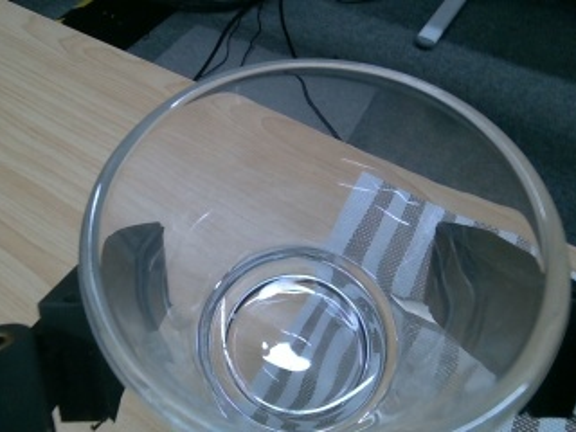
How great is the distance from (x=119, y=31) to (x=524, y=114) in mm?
1380

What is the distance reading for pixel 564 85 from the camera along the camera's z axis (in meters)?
1.36

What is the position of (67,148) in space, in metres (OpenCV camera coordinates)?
(-0.164, -0.050, 0.280)

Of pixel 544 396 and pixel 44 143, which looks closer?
pixel 544 396

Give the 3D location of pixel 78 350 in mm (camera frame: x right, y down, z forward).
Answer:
(-36, 23, 66)

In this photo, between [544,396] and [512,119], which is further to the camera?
[512,119]

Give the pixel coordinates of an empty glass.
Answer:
[315, 261]

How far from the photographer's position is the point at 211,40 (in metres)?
1.40

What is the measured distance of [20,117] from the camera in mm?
293

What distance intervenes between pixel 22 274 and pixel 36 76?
18.7 cm

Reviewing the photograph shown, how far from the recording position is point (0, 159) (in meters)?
0.27

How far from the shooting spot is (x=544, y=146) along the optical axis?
121.8 cm

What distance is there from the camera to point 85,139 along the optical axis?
11.22 inches

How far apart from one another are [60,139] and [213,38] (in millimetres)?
1272

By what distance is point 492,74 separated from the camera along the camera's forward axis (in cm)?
138.2

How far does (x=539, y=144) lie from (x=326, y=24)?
84.7 cm

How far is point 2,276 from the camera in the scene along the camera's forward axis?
0.743ft

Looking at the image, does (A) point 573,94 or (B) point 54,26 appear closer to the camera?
(B) point 54,26
